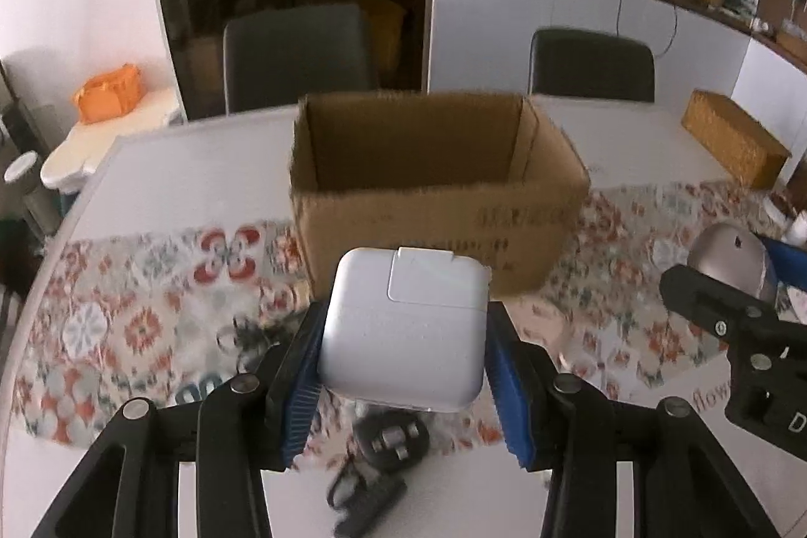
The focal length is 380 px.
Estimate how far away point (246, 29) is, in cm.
82.8
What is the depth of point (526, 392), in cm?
7.0
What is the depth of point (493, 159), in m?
0.430
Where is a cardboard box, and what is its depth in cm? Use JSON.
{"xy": [508, 203], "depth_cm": 27.4}
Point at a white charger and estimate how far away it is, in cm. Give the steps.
Location: (404, 335)
Edge pixels: (325, 321), (485, 334)
Span in pixels = √((485 − 325)² + (334 − 321)²) = 161 px
Physical span ≈ 4.1 cm
Distance = focal length × physical span / span in pixels = 380 × 4.1 / 161 = 9.7 cm
